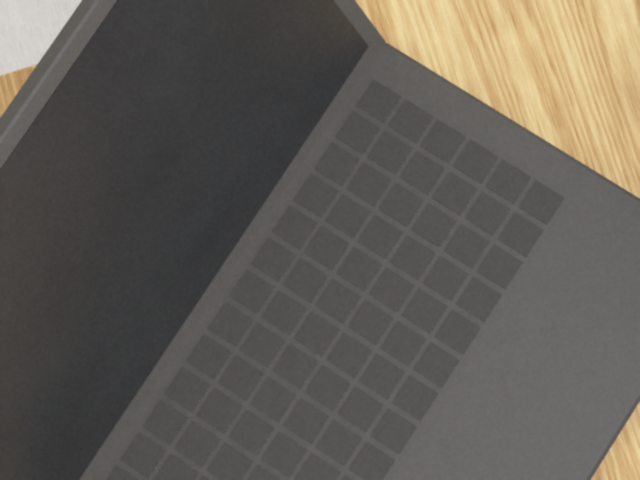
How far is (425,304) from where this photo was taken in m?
0.75

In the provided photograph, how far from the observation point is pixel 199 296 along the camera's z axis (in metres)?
0.75

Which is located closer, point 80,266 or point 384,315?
point 80,266

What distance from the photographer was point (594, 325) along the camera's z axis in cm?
74.3

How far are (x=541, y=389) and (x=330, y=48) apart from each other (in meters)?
0.19

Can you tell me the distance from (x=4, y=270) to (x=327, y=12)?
201 mm

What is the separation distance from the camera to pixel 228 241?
744 mm

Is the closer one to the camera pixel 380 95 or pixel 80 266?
pixel 80 266

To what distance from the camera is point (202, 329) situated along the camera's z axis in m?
0.75

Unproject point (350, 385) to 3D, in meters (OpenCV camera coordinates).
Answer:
(0.015, 0.070, 0.745)

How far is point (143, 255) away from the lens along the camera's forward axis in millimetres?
698

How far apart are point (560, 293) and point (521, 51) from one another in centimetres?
12.7

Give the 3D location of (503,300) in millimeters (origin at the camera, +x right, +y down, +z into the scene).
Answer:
(89, 29, 748)

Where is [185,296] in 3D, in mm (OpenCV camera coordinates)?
(-64, 27, 737)

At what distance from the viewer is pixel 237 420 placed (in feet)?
2.45

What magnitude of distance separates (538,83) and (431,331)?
13.9 centimetres

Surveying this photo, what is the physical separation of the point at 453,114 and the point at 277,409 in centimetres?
16.9

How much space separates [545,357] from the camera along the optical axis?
0.74 meters

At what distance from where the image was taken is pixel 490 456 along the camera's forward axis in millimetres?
736

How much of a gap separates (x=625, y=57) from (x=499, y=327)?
153 millimetres

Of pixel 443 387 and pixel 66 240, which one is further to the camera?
pixel 443 387
